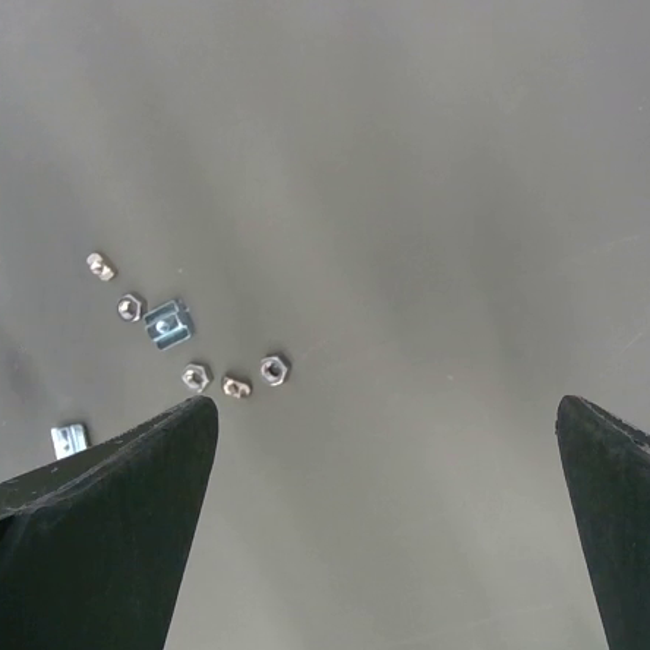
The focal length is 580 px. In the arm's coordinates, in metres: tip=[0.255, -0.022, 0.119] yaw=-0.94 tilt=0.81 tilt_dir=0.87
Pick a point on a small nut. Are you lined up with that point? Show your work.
Small nut: pixel (196, 376)
Spot straight below the gripper: (447, 353)
Gap right in the image: about -0.124 m
Gap up in the image: about -0.016 m
Image right, in the arm's axes = (cos(yaw), sin(yaw)) = (cos(-0.94), sin(-0.94)) = (0.590, -0.808)
Image up, in the arm's axes = (-sin(yaw), cos(yaw)) = (0.808, 0.590)
Move = gap right * image right + gap up * image up = -0.124 * (0.590, -0.808) + (-0.016) * (0.808, 0.590) = (-0.086, 0.091) m
New position = tip + move = (0.255, -0.022) + (-0.086, 0.091) = (0.169, 0.069) m
Length of the move = sqrt((-0.086)^2 + 0.091^2) = 0.125 m
Lined up (within 0.02 m)? 0.125 >= 0.02, so no
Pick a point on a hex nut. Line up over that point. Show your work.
Hex nut: pixel (131, 306)
Spot straight below the gripper: (447, 353)
Gap right in the image: about -0.159 m
Gap up in the image: about 0.018 m
Image right, in the arm's axes = (cos(yaw), sin(yaw)) = (cos(-0.94), sin(-0.94)) = (0.590, -0.808)
Image up, in the arm's axes = (-sin(yaw), cos(yaw)) = (0.808, 0.590)
Move = gap right * image right + gap up * image up = -0.159 * (0.590, -0.808) + 0.018 * (0.808, 0.590) = (-0.079, 0.139) m
New position = tip + move = (0.255, -0.022) + (-0.079, 0.139) = (0.176, 0.117) m
Length of the move = sqrt((-0.079)^2 + 0.139^2) = 0.160 m
Lined up before moving (within 0.02 m)? 0.160 >= 0.02, so no
